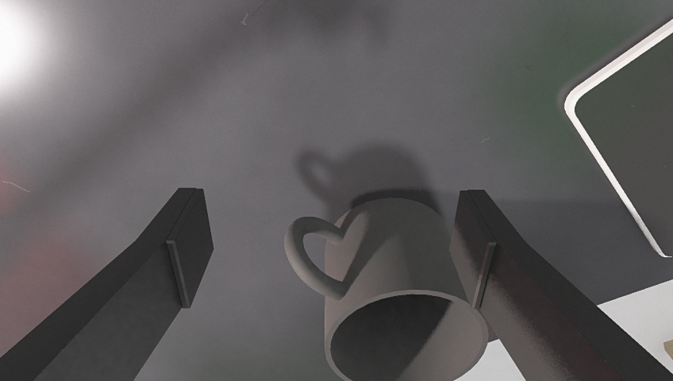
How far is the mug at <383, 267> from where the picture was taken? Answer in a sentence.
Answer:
The mug at <383, 267> appears at a camera distance of 8.2 inches.
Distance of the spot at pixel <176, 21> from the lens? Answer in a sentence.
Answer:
From the viewpoint of this photo, the spot at pixel <176, 21> is 7.9 inches away.
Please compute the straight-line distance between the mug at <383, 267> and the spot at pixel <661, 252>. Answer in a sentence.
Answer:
The direct distance between the mug at <383, 267> and the spot at pixel <661, 252> works out to 8.2 inches.
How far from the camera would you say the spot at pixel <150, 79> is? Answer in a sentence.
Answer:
The estimated depth of the spot at pixel <150, 79> from the camera is 8.5 inches.
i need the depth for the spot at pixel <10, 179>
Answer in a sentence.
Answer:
From the lens, the spot at pixel <10, 179> is about 9.7 inches away.
